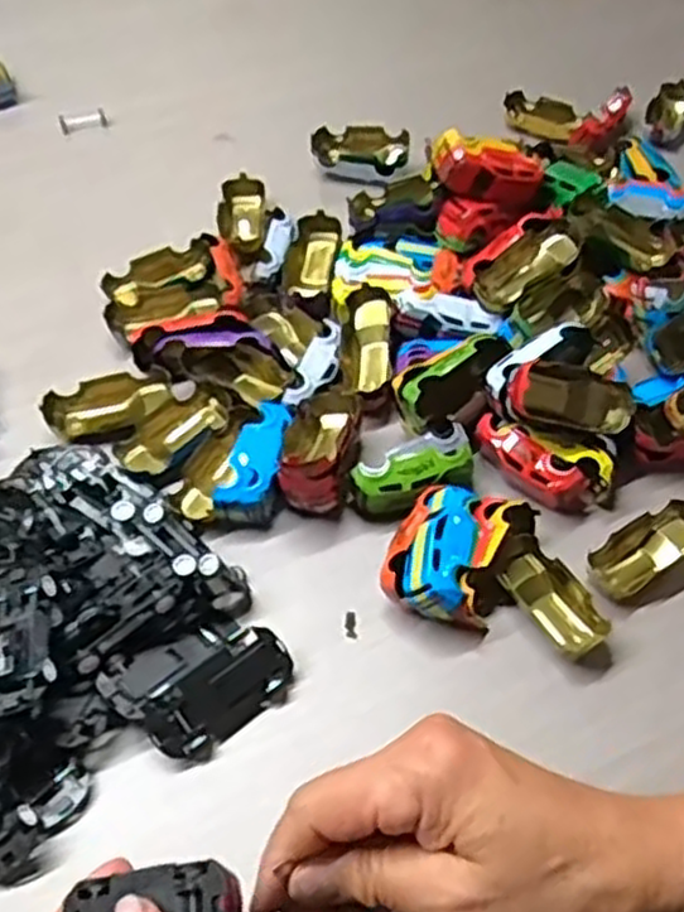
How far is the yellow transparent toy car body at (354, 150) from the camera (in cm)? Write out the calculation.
Opposite edges: (311, 152), (409, 152)
Real size ~ 6.6 cm
Size in the image = 409 - 311 = 98 px
Focal length ~ 890 px
Distance from the camera = focal length * real size / size in the image = 890 * 6.6 / 98 = 59.9 cm
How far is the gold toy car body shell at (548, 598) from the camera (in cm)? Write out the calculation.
Opposite edges: (514, 557), (598, 648)
Real size ~ 5.8 cm
Size in the image = sqrt((598 - 514)**2 + (648 - 557)**2) = 124 px
Distance from the camera = focal length * real size / size in the image = 890 * 5.8 / 124 = 41.6 cm
